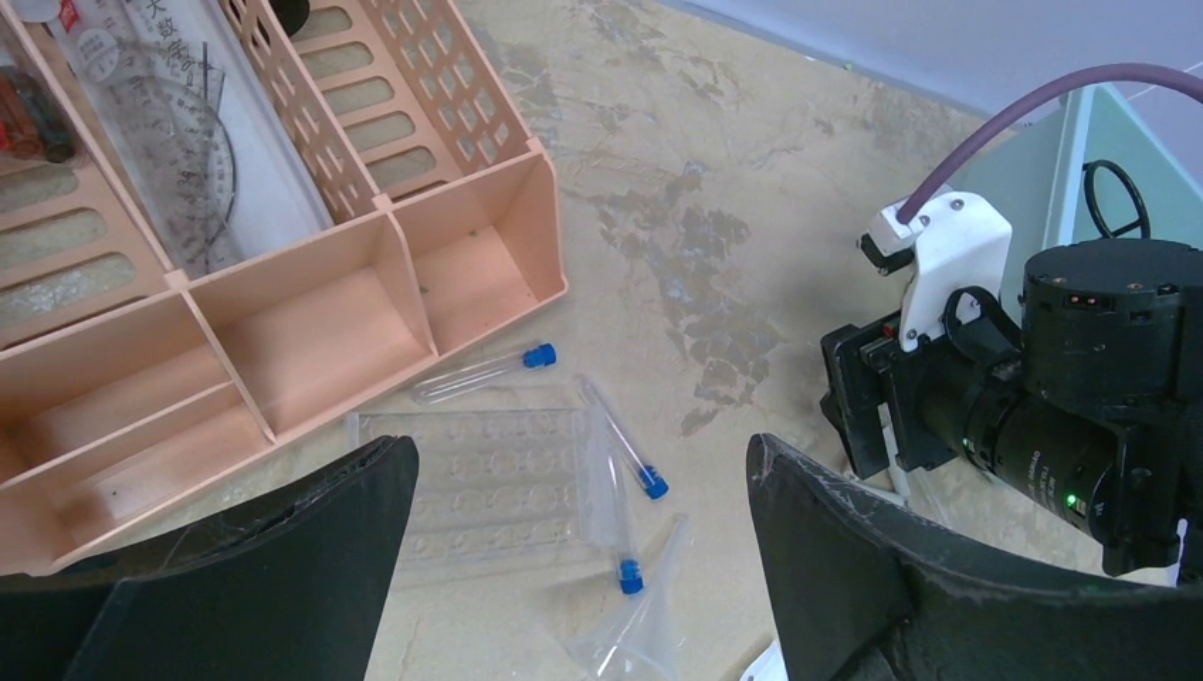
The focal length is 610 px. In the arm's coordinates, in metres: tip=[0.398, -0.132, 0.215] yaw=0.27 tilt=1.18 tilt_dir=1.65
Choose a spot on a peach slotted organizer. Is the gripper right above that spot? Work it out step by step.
Peach slotted organizer: at (178, 372)
Where the gripper would land: (430, 496)
Offset right in the picture ~ -0.120 m
Offset up in the picture ~ 0.050 m
Picture right, in the arm's axes = (cos(yaw), sin(yaw)) = (cos(0.27), sin(0.27)) = (0.964, 0.267)
Picture up, in the arm's axes = (-sin(yaw), cos(yaw)) = (-0.267, 0.964)
Move = offset right * picture right + offset up * picture up = -0.120 * (0.964, 0.267) + 0.050 * (-0.267, 0.964) = (-0.129, 0.016) m
Goal = tip + move = (0.398, -0.132) + (-0.129, 0.016) = (0.269, -0.116) m
Length of the move = sqrt((-0.129)**2 + 0.016**2) = 0.130 m
Lined up (within 0.02 m)? 0.130 >= 0.02, so no
